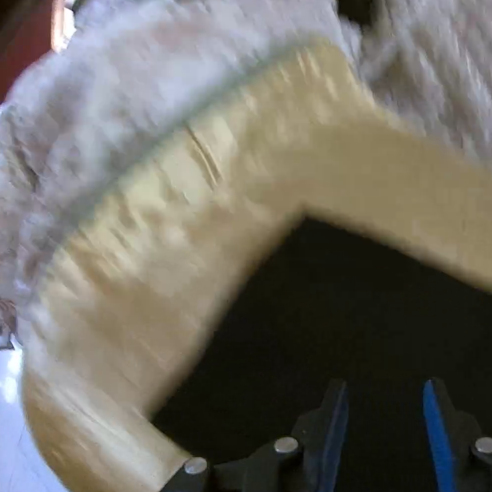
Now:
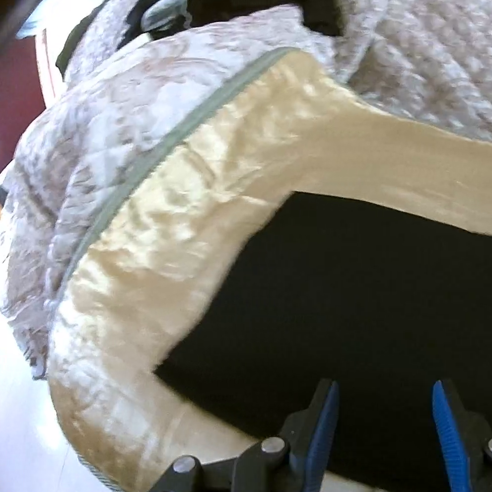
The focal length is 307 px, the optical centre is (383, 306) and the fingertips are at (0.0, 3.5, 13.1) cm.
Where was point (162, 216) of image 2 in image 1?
[154, 216]
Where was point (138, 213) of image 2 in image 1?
[127, 208]
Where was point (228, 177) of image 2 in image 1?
[233, 180]
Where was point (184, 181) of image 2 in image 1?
[184, 177]
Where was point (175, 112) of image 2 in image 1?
[184, 91]
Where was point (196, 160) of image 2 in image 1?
[200, 152]
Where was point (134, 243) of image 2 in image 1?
[121, 244]
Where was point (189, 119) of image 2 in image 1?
[198, 102]
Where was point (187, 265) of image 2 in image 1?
[180, 282]
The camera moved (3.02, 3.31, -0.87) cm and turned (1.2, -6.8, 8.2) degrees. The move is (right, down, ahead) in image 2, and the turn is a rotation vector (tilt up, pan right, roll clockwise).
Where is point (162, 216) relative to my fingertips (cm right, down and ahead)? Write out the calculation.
Same point in image 1: (154, 216)
Lens distortion: too large to triangulate
Estimated depth ≈ 18.2 cm
Right of the camera ≈ -17.0 cm
Down from the camera ≈ -6.9 cm
Offset = (right, down, depth) - fingertips = (-17.0, -6.9, 18.2) - (0.0, 3.5, 13.1) = (-17.0, -10.4, 5.1) cm
Between the fingers? no
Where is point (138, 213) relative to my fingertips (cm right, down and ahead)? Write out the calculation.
Same point in image 1: (127, 208)
Lens distortion: too large to triangulate
Estimated depth ≈ 16.7 cm
Right of the camera ≈ -18.5 cm
Down from the camera ≈ -7.0 cm
Offset = (right, down, depth) - fingertips = (-18.5, -7.0, 16.7) - (0.0, 3.5, 13.1) = (-18.5, -10.5, 3.6) cm
Between the fingers? no
